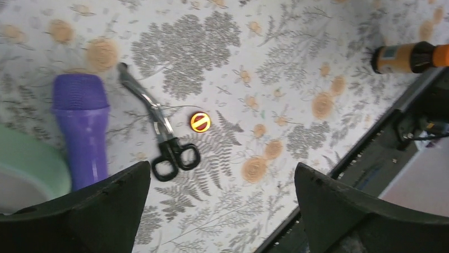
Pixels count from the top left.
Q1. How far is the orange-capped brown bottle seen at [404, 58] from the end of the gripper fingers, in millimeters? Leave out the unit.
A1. 357

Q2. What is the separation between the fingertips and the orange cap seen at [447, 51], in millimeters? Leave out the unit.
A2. 357

